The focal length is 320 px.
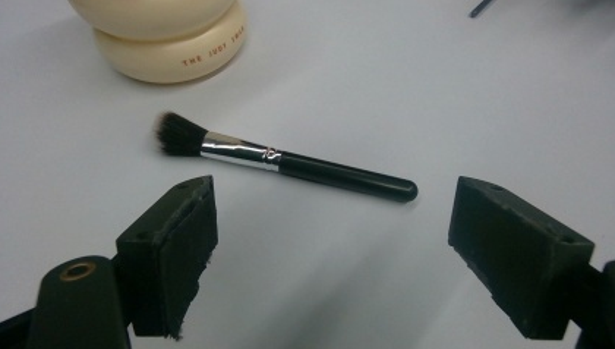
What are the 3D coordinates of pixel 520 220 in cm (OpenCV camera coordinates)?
(4.8, 1.0, 7.2)

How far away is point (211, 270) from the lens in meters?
0.148

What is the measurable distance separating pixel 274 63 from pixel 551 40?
0.221 metres

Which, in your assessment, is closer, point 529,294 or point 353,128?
point 529,294

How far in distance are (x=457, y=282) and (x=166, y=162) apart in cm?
16.5

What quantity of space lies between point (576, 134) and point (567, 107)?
0.023m

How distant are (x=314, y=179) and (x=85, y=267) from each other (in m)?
0.121

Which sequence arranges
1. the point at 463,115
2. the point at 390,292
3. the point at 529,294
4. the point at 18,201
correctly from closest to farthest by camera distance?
1. the point at 529,294
2. the point at 390,292
3. the point at 18,201
4. the point at 463,115

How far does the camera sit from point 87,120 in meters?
0.196

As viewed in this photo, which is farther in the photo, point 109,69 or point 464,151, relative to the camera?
point 109,69

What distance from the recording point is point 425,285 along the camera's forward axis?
147 mm

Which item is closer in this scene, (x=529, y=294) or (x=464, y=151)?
(x=529, y=294)

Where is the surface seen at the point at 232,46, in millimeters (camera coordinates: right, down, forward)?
(-51, -87, 214)

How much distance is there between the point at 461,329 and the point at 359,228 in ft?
0.203

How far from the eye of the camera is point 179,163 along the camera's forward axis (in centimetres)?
18.0

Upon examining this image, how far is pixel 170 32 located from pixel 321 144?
0.356 feet

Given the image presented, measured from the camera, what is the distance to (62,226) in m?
0.158

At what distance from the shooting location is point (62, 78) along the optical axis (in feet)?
0.712

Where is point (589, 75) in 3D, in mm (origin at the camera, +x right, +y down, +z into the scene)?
(204, -72, 230)

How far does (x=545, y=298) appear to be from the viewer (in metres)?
0.066

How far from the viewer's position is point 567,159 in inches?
7.41

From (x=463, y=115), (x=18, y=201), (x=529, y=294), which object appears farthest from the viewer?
(x=463, y=115)

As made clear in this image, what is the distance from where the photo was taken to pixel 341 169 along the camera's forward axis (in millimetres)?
170
